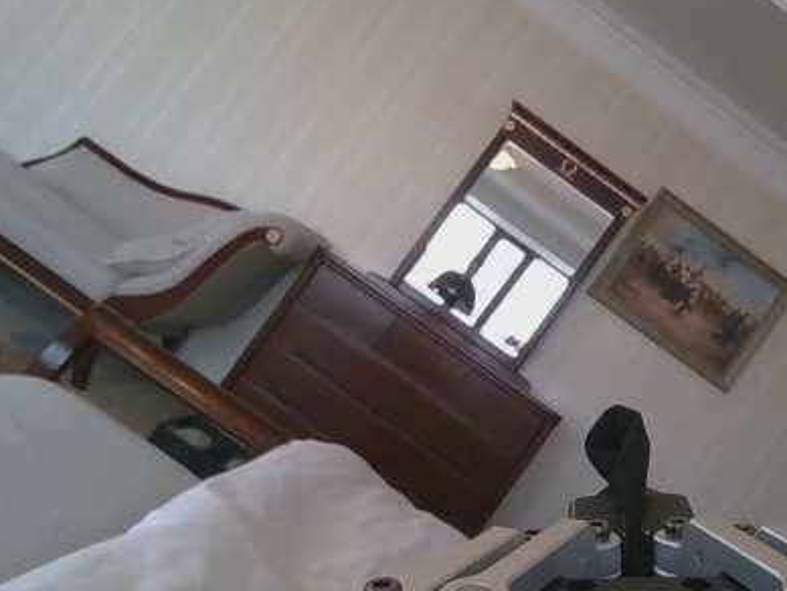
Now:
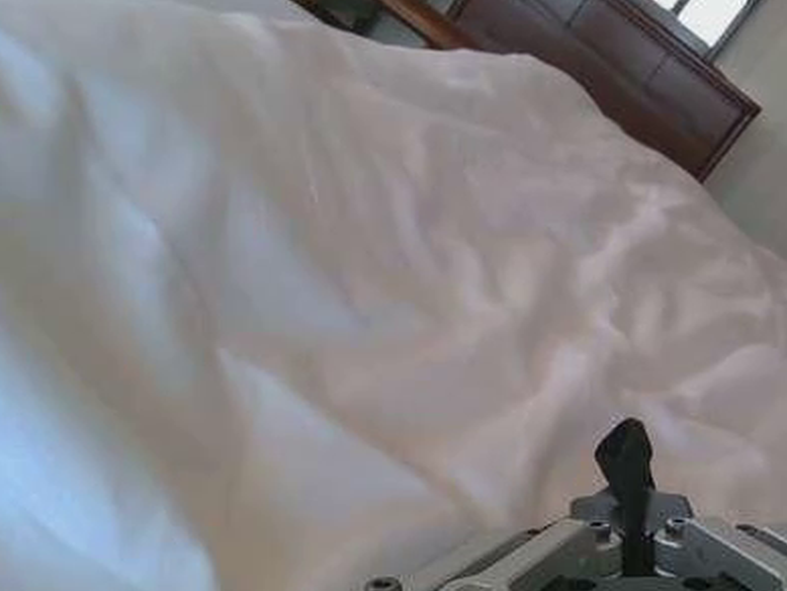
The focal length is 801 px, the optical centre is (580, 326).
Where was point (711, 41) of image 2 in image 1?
[514, 352]
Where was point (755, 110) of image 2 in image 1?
[556, 419]
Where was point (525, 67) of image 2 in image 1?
[284, 467]
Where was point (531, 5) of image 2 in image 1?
[339, 328]
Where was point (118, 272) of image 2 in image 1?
out of view
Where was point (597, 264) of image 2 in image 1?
out of view
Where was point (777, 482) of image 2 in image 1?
out of view
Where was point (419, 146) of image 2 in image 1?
out of view
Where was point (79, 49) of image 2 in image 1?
out of view
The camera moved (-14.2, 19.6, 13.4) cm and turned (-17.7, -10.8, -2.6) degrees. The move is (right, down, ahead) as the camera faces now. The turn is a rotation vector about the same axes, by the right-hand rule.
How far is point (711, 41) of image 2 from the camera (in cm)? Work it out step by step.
Same point in image 1: (514, 352)
Lens distortion: small
Without the rotation = (514, 352) rotated by (17.7, 10.8, 2.6) degrees = (672, 98)
Shift in y = 98 - 41 = 57 px
Pixels from centre = 98 - 326 = -228 px
Depth = (focal length * move down - pixels from centre * move ahead) / shift = (801 * 19.6 - (-228) * 13.4) / 57 = (15699.6 - (-3055.2)) / 57 = 18754.8 / 57 = 329.0 cm
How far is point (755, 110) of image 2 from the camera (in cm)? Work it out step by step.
Same point in image 1: (556, 419)
Lens distortion: small
Without the rotation = (556, 419) rotated by (17.7, 10.8, 2.6) degrees = (711, 170)
Shift in y = 170 - 110 = 60 px
Pixels from centre = 170 - 326 = -156 px
Depth = (focal length * move down - pixels from centre * move ahead) / shift = (801 * 19.6 - (-156) * 13.4) / 60 = (15699.6 - (-2090.4)) / 60 = 17790 / 60 = 296.5 cm
